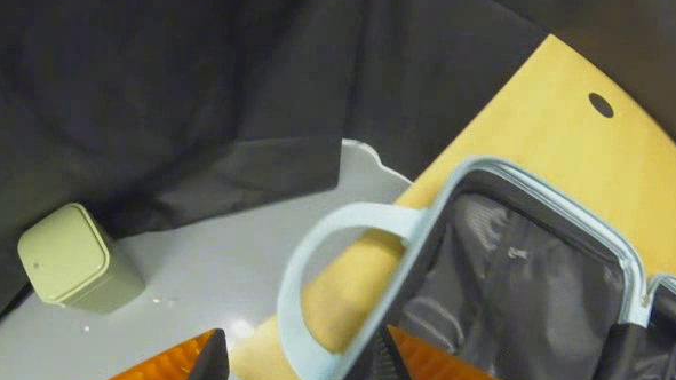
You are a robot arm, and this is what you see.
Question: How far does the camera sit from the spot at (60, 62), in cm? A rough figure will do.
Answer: 32 centimetres.

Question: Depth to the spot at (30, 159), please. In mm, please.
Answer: 403 millimetres.

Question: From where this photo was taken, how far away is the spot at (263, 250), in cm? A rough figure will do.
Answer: 96 centimetres.

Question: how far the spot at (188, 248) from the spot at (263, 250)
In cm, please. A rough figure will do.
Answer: 21 centimetres.

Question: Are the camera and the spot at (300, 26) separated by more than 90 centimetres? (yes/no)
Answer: No.

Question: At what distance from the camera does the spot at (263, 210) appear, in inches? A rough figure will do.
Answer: 40 inches.

